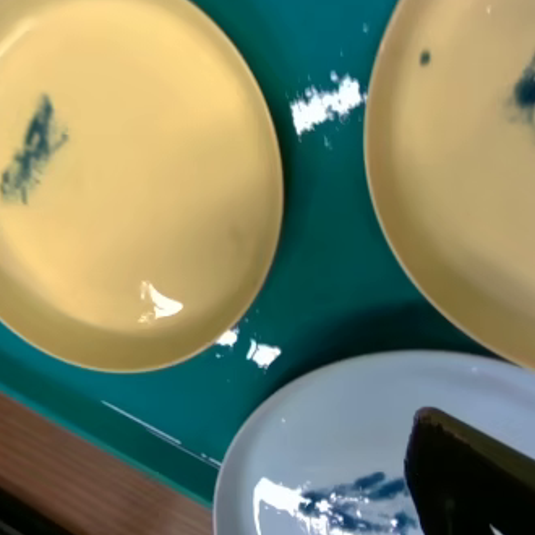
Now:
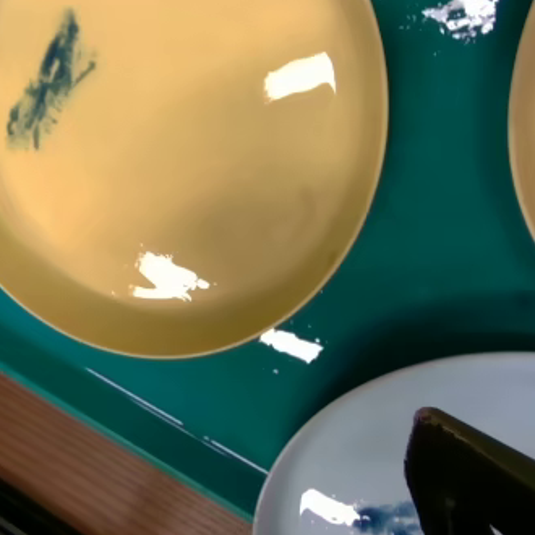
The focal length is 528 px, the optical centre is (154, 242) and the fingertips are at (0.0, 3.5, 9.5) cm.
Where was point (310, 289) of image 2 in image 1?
[241, 308]
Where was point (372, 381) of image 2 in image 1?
[297, 380]
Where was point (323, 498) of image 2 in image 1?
[272, 486]
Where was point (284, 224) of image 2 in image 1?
[220, 258]
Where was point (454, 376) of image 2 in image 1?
[363, 372]
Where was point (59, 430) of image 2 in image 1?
[53, 442]
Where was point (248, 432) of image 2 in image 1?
[211, 432]
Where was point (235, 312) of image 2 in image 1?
[189, 329]
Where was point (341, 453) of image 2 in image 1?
[285, 444]
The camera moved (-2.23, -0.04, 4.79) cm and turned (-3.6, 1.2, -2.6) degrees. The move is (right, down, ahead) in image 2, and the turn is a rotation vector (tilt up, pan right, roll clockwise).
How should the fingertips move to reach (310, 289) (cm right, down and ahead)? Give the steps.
Match in image 1: (241, 308)
Lens distortion: small
With the camera's turn undone = (241, 308) rotated by (3.6, -1.2, 2.6) degrees = (227, 278)
Disparity in x = 227 - 310 = -83 px
Pixels from centre = 227 - 154 = 73 px
Depth = (focal length × move right - pixels from centre × move ahead) / disparity = (528 × (-2.23) - 73 × 4.79) / (-83) = (-1177.44 - 349.67) / (-83) = -1527.11 / (-83) = 18.4 cm
Right of the camera = (x - centre x) × depth / focal length = (310 - 154) × 18.4 / 528 = 5.4 cm
Down from the camera = (y - centre y) × depth / focal length = (289 - 242) × 18.4 / 528 = 1.6 cm
From the fingertips = (right, down, depth) - fingertips = (5.4, 1.6, 18.4) - (0.0, 3.5, 9.5) = (5.4, -1.9, 8.9) cm
Between the fingers? no
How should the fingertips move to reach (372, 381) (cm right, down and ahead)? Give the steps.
Match in image 1: (297, 380)
Lens distortion: small
With the camera's turn undone = (297, 380) rotated by (3.6, -1.2, 2.6) degrees = (278, 350)
Disparity in x = 278 - 372 = -94 px
Pixels from centre = 278 - 154 = 124 px
Depth = (focal length × move right - pixels from centre × move ahead) / disparity = (528 × (-2.23) - 124 × 4.79) / (-94) = (-1177.44 - 593.96) / (-94) = -1771.4 / (-94) = 18.8 cm
Right of the camera = (x - centre x) × depth / focal length = (372 - 154) × 18.8 / 528 = 7.8 cm
Down from the camera = (y - centre y) × depth / focal length = (381 - 242) × 18.8 / 528 = 4.9 cm
From the fingertips = (right, down, depth) - fingertips = (7.8, 4.9, 18.8) - (0.0, 3.5, 9.5) = (7.8, 1.4, 9.3) cm
Between the fingers? no
